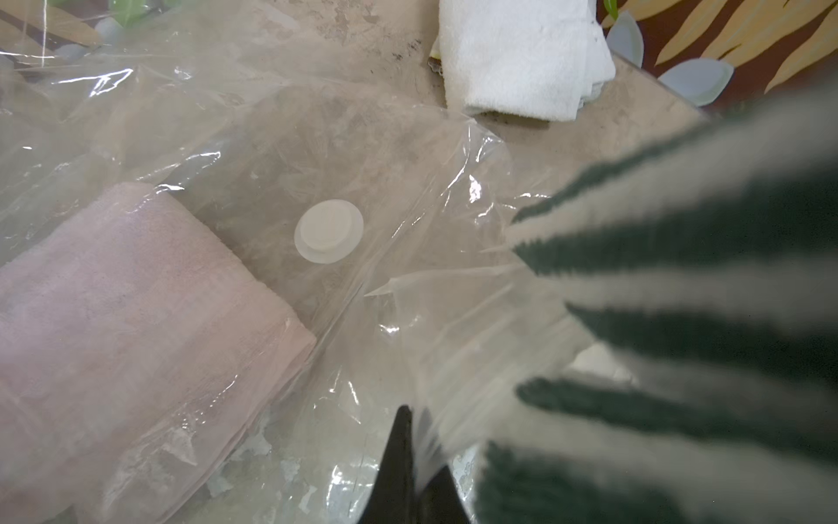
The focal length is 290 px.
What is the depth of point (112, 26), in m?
0.336
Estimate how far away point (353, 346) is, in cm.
23.8
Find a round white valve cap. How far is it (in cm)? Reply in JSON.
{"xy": [328, 232], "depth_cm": 26.6}
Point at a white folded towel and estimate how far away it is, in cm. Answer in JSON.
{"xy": [521, 54], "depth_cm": 29.0}
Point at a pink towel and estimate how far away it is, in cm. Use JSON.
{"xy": [126, 318], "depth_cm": 19.7}
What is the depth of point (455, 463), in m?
0.220
